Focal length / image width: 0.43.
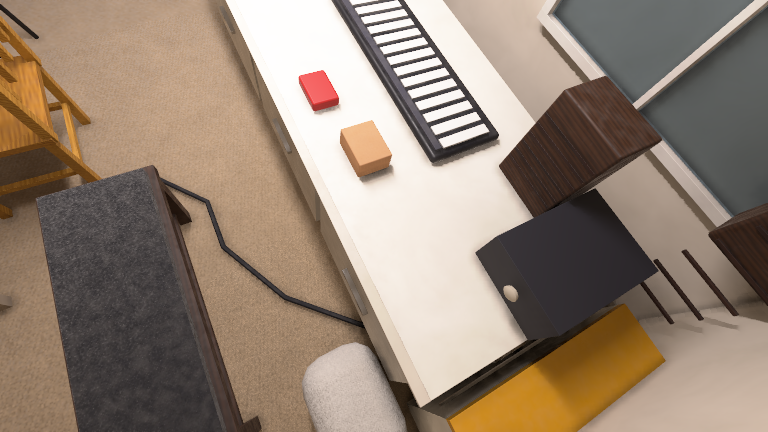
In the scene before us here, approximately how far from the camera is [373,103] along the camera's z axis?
1.524 metres

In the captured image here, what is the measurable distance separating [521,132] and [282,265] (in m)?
1.418

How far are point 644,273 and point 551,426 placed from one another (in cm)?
61.9

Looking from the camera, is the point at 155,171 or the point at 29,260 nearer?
the point at 155,171

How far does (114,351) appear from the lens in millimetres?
1190

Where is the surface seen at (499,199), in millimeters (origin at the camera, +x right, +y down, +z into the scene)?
(479, -68, 1428)

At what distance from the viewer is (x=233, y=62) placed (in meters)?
2.445

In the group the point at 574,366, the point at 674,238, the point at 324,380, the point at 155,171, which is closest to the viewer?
the point at 574,366

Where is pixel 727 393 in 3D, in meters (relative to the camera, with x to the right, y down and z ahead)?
(0.996, 0.515, 0.997)

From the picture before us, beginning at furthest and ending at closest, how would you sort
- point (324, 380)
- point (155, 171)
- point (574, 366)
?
point (155, 171), point (324, 380), point (574, 366)

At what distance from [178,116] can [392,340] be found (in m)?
2.008

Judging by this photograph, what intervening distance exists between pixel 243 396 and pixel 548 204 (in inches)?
63.86

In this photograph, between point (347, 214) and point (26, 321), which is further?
point (26, 321)

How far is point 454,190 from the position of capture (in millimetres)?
1409

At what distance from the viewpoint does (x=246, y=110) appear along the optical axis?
230.1cm

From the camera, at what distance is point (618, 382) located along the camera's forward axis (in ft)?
4.272

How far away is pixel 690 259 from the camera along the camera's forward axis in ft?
4.431

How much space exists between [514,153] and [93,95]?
252.5cm

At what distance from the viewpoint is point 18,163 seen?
75.44 inches

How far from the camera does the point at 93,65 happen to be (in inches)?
88.50

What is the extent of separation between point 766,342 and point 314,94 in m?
1.832

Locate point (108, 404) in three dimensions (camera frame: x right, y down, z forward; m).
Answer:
(-0.904, 0.618, 1.128)
